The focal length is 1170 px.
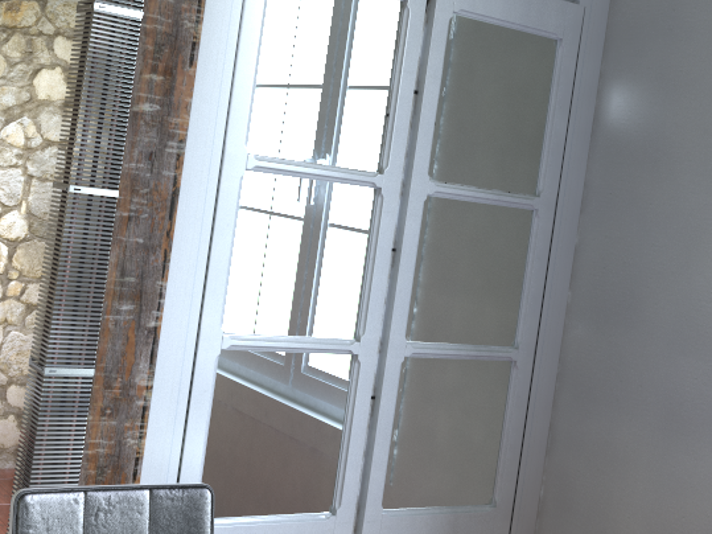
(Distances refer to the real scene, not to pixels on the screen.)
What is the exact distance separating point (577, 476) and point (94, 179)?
5.38ft

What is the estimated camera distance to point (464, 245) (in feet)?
10.4

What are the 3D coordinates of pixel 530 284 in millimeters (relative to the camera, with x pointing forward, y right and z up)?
(3322, 492, -49)

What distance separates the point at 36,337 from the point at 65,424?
20 cm

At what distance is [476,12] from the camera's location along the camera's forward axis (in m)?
3.08

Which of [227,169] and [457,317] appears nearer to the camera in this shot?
[227,169]

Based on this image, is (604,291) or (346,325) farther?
(604,291)

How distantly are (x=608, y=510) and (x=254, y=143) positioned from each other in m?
1.41

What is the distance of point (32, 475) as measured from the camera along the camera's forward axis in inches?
100

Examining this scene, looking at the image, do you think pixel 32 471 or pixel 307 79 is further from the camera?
pixel 307 79

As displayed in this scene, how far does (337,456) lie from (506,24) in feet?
4.06

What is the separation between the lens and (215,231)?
2.73 meters

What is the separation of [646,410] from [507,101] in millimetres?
908

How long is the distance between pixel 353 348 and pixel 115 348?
0.65 meters

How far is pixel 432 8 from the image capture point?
301 cm

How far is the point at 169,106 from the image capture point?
103 inches

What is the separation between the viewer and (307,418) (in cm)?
297

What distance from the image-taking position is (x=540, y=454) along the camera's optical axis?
3.44 metres

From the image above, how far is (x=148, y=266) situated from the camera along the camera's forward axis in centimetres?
264

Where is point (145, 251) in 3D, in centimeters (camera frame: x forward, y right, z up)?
(263, -47, 3)

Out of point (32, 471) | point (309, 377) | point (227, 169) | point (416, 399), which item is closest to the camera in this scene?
point (32, 471)

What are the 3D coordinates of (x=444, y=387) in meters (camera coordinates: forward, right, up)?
(3.21, 0.24, -0.33)

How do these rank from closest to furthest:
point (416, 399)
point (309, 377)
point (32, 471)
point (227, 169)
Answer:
point (32, 471) → point (227, 169) → point (309, 377) → point (416, 399)
